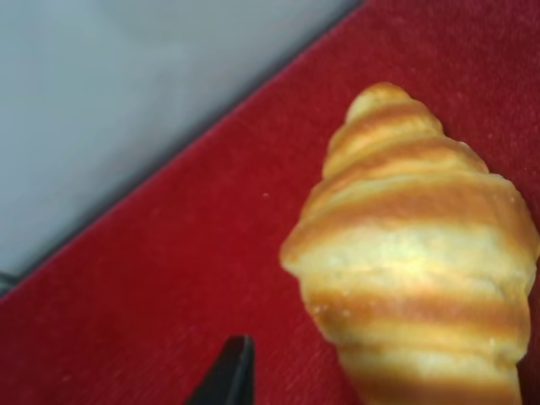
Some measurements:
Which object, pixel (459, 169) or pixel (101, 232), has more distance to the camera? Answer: pixel (101, 232)
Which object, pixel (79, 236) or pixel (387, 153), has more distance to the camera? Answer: pixel (79, 236)
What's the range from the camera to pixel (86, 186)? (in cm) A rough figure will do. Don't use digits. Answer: twenty-two centimetres
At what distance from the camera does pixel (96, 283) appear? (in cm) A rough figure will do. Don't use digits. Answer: twenty-one centimetres
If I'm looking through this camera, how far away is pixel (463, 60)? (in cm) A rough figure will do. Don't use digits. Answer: twenty-three centimetres
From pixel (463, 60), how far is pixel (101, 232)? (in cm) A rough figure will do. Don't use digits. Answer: eighteen centimetres
